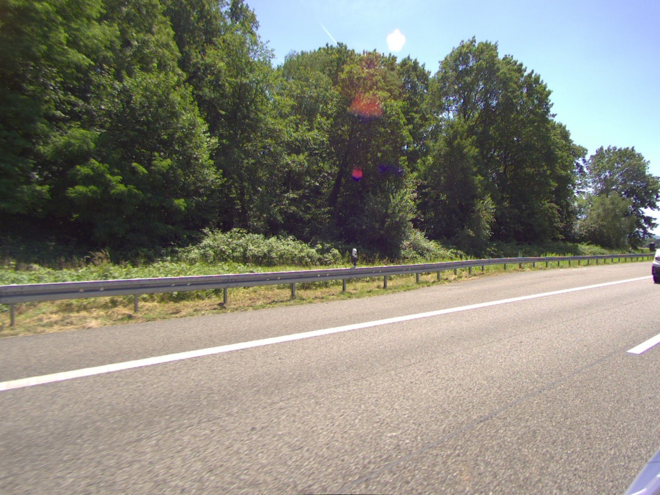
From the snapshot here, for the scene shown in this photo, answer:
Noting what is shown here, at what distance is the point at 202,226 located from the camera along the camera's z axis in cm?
3016

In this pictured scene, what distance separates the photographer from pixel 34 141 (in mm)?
21753

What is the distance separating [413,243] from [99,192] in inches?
928

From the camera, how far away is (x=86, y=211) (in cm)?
2251

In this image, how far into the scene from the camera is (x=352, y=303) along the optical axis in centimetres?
990

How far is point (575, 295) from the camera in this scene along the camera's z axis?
1151cm

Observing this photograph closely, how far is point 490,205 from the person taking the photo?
1563 inches

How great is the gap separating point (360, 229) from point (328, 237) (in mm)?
2789

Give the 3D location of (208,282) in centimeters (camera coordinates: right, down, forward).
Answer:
(-273, 76, 934)

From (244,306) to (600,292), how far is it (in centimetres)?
1017

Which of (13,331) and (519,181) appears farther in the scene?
(519,181)

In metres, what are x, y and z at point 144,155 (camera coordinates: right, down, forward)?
(-10.99, -5.26, 24.68)

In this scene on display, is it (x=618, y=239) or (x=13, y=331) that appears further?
(x=618, y=239)

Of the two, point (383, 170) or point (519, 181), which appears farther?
point (519, 181)

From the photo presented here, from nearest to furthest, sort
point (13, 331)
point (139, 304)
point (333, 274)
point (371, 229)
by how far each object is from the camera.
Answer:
point (13, 331) → point (139, 304) → point (333, 274) → point (371, 229)

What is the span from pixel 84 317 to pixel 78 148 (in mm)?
16868

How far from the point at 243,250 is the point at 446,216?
32196mm

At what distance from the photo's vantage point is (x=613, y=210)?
71.0 meters

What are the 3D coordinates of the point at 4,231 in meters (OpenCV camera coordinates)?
(-16.66, -0.80, 21.66)

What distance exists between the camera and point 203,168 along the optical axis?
26863 millimetres

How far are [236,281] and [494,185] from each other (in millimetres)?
44747

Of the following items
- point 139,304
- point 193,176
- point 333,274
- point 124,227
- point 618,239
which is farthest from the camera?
point 618,239

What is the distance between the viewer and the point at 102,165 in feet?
70.4
